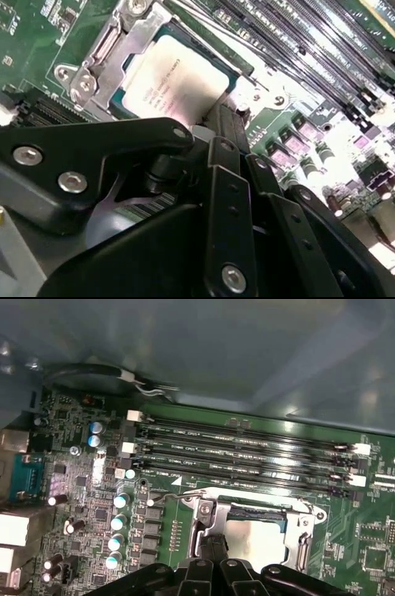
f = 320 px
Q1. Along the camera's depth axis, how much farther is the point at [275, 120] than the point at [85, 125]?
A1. 0.074 m.

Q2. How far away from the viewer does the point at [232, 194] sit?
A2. 0.092 m.

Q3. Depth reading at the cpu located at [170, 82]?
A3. 0.151 m.

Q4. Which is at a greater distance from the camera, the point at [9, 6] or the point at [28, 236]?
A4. The point at [9, 6].

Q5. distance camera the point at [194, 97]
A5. 0.155 m.

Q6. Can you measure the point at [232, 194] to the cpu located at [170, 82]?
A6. 0.078 m.

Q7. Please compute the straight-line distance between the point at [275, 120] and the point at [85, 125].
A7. 0.106 m.

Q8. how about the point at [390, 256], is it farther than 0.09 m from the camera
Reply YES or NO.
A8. YES.

